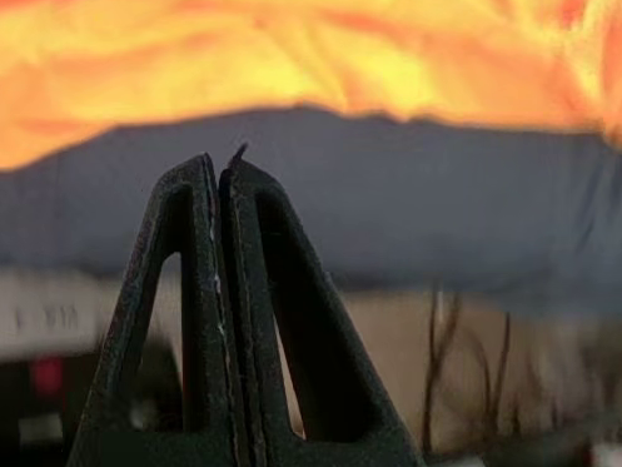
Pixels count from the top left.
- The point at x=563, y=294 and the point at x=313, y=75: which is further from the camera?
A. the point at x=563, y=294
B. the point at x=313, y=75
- A
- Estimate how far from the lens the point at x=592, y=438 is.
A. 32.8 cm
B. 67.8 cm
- B
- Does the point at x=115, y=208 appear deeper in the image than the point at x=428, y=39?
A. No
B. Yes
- A
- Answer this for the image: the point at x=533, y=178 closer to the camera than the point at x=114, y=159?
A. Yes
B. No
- B
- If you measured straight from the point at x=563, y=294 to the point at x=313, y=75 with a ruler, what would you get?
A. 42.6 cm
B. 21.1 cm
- A
